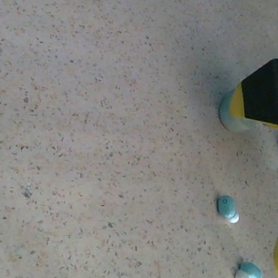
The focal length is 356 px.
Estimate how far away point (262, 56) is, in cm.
51.5
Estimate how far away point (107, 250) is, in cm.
26.9
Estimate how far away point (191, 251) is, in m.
0.312
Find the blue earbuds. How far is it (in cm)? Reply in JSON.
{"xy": [228, 207], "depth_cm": 34.2}
